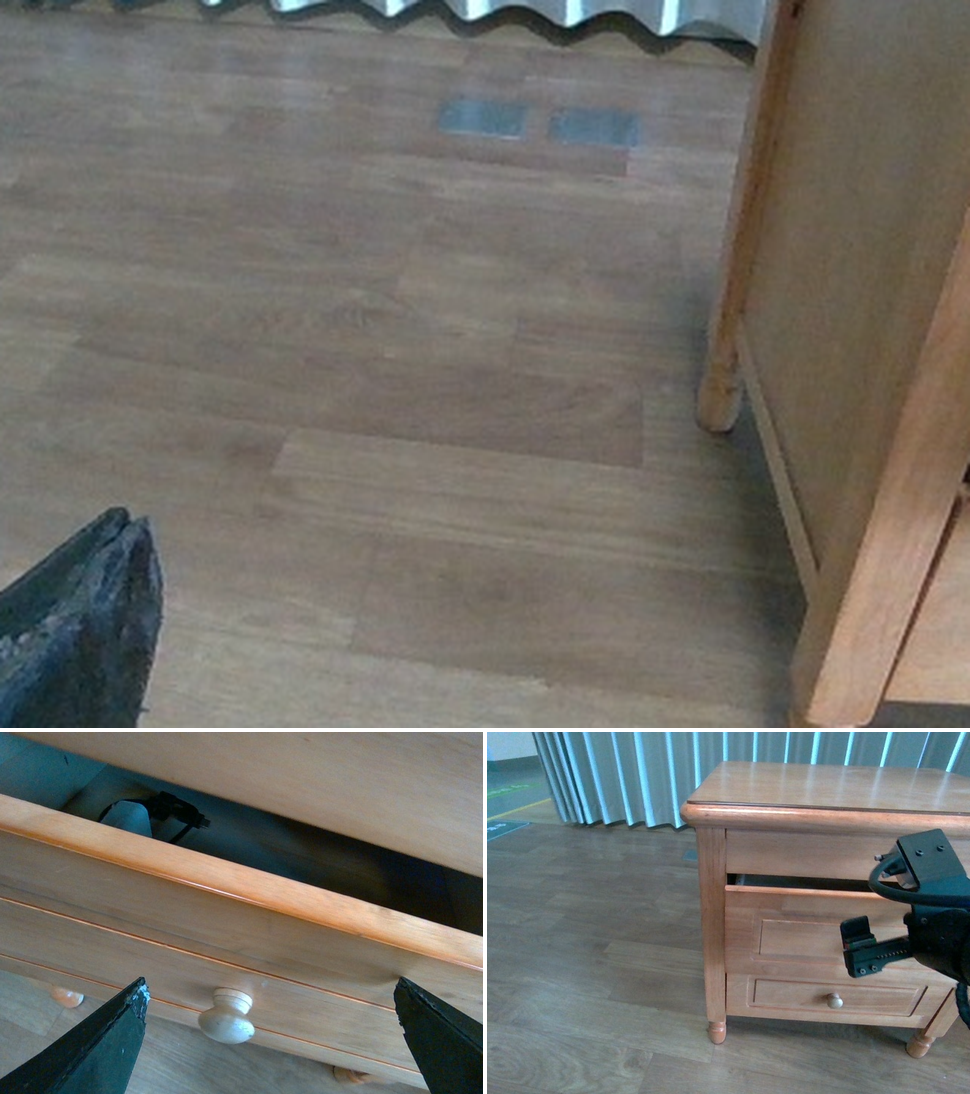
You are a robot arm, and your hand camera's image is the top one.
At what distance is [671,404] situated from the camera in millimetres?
1009

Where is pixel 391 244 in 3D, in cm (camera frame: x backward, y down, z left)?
(-123.4, -13.7, 10.7)

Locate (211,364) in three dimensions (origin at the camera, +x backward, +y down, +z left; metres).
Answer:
(-1.032, 0.000, 0.260)

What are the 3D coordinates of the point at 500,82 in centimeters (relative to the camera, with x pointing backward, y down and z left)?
(-166.9, -43.4, -2.3)

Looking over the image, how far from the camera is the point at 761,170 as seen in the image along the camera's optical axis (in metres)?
0.805

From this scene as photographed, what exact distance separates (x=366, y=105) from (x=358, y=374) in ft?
2.205

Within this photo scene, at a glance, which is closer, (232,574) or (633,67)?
(232,574)

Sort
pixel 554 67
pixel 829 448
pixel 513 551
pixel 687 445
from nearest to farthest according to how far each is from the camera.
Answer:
pixel 829 448, pixel 513 551, pixel 687 445, pixel 554 67

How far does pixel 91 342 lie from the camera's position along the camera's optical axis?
1052mm

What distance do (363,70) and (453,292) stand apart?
2.224 feet

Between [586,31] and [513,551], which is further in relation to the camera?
[586,31]

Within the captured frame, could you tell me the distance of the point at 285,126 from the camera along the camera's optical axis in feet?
4.909

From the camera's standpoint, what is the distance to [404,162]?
141.5 centimetres

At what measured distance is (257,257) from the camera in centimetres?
119.7

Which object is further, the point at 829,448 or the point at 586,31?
the point at 586,31

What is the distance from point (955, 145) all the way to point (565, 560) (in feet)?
1.622

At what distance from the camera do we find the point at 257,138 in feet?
4.781

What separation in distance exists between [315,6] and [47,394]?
115.0 centimetres

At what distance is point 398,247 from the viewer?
4.032 feet

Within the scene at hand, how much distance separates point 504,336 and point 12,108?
34.01 inches

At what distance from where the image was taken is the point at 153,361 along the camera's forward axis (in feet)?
3.385

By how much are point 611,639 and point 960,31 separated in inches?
19.17

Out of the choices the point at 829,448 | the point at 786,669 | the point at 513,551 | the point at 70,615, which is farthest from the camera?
the point at 513,551
